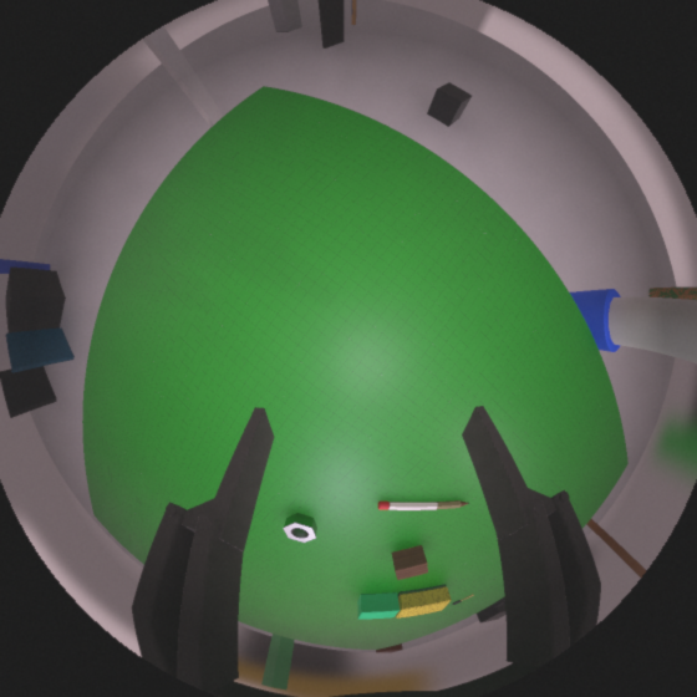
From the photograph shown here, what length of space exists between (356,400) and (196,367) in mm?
154

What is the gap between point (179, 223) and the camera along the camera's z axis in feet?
0.56

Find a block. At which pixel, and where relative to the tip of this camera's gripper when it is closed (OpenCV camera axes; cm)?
(410, 563), offset (6.4, 22.6, 8.6)

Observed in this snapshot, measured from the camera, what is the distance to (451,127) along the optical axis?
75.8 cm

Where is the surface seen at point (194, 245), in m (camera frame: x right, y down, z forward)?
(-0.149, -0.099, 0.174)

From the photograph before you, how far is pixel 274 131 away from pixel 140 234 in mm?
194

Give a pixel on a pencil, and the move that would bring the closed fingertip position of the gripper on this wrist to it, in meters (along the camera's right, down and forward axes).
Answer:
[420,505], offset (0.064, 0.129, 0.093)

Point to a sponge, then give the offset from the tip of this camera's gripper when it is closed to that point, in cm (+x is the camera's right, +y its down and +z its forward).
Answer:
(420, 596), offset (11.0, 38.5, 11.1)

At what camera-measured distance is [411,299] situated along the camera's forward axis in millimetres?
181

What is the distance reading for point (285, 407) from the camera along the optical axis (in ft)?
0.63

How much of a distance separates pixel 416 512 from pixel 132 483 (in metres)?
0.43

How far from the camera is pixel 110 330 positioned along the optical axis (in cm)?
18.3

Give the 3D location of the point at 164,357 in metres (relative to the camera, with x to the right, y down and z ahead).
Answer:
(-0.189, 0.010, 0.186)

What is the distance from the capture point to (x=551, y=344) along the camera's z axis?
0.608 feet

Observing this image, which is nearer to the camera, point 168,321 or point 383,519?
point 168,321

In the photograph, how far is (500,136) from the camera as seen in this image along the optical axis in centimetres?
75.0

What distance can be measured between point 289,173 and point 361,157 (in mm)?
69

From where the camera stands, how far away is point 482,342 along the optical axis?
0.18 meters

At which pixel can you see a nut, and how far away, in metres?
(304, 523), 0.193 metres
